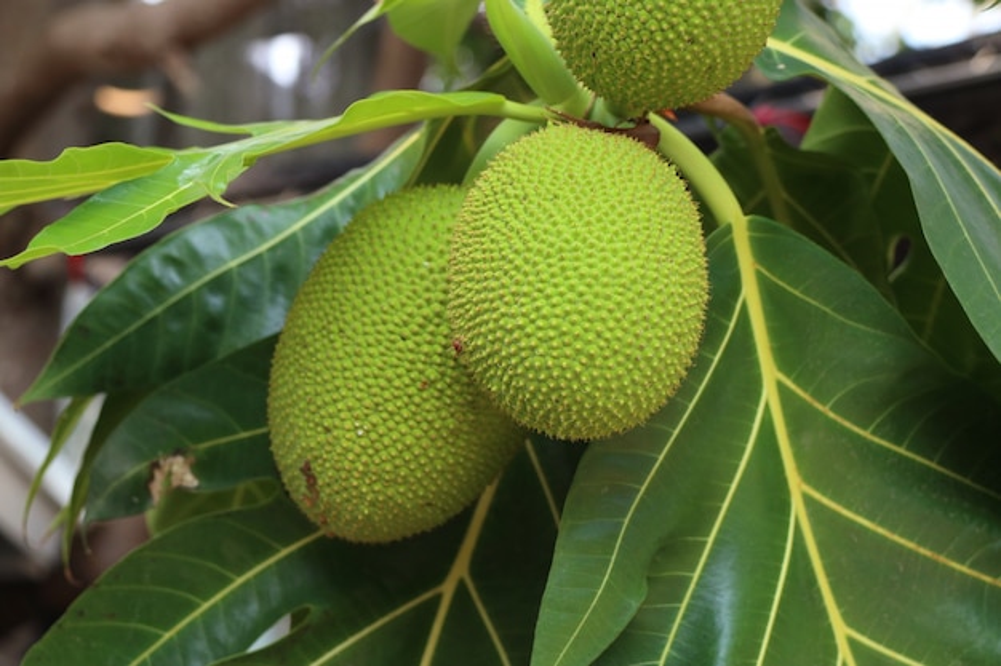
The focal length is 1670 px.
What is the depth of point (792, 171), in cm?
91.9
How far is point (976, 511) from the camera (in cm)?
75.5
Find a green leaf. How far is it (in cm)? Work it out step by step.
Location: (210, 288)
Edges: (27, 400), (421, 147)
Span in the image = √((421 - 27)² + (400 - 147)²) = 468 px
True span ≈ 26.0 cm
Distance from the camera = focal length × true span / span in the image = 1670 × 26.0 / 468 = 92.8 cm
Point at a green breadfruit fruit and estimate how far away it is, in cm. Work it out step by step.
Location: (382, 380)
Edges: (382, 540), (386, 198)
Span in the image = √((386 - 382)² + (540 - 198)²) = 342 px
True span ≈ 15.7 cm
Distance from the camera = focal length × true span / span in the image = 1670 × 15.7 / 342 = 76.7 cm
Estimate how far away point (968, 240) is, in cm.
74.8
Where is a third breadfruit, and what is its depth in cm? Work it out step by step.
Location: (579, 281)
Edges: (576, 125), (579, 438)
Span in the image = √((579 - 576)² + (438 - 125)²) = 313 px
True span ≈ 13.5 cm
Distance from the camera = focal length × true span / span in the image = 1670 × 13.5 / 313 = 72.0 cm
